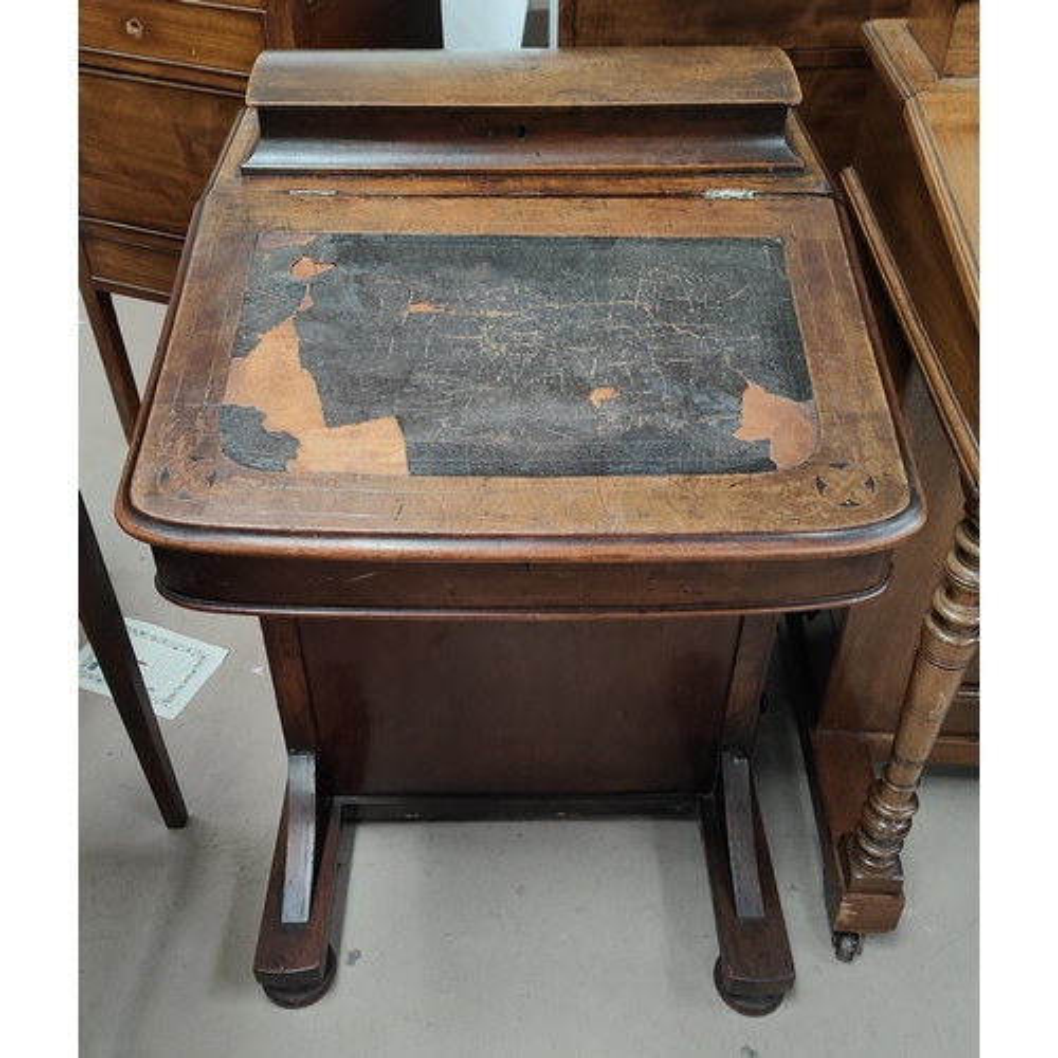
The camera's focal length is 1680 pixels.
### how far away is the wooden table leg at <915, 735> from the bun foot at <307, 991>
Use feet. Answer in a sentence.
As the crow flies, the bun foot at <307, 991> to the wooden table leg at <915, 735> is 2.0 ft.

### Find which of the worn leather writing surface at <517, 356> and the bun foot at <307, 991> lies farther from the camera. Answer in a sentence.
In terms of distance to the camera, between the worn leather writing surface at <517, 356> and the bun foot at <307, 991> the larger belongs to the bun foot.

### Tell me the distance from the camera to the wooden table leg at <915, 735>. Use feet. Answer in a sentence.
Measured from the camera, the wooden table leg at <915, 735> is 4.7 ft away.

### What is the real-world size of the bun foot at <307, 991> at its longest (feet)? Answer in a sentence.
At full length, the bun foot at <307, 991> measures close to 0.2 ft.

